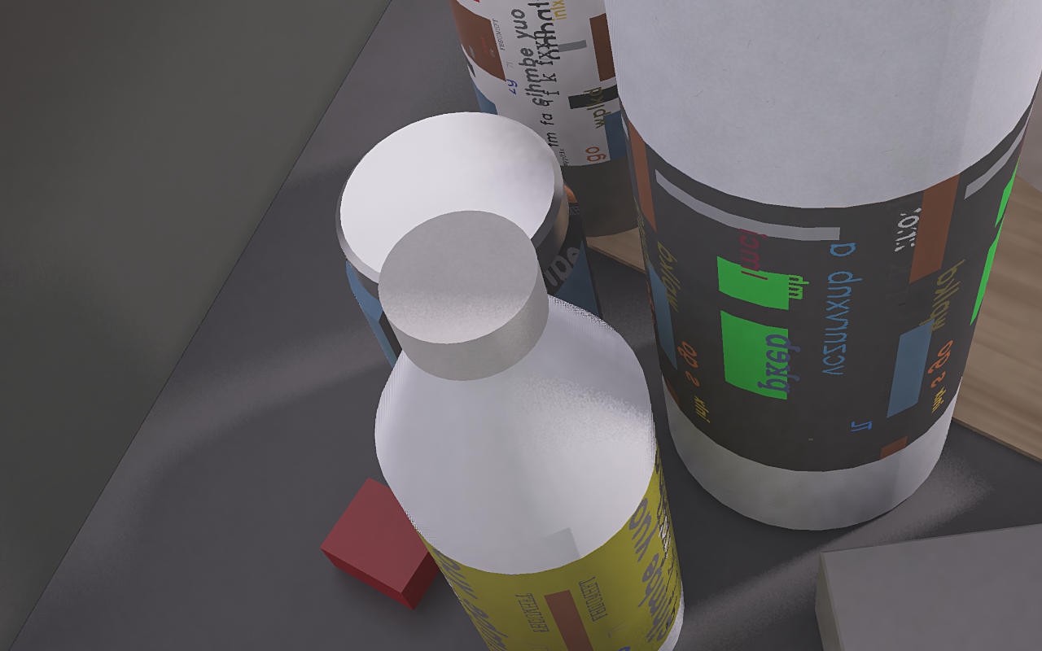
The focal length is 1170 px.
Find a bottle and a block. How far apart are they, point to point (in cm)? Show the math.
Bottle: pixel (524, 447), depth ≈ 23.0 cm
Block: pixel (381, 546), depth ≈ 36.2 cm
Offset across the image ≈ 6.2 cm
Depth offset = 36.2 − 23.0 = 13.2 cm
Straight-line distance = √(offset across the image² + depth offset²) = √(6.2² + 13.2²) = 14.6 cm
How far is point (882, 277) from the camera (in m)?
0.247
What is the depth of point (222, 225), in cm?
57.8
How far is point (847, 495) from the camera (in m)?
0.334
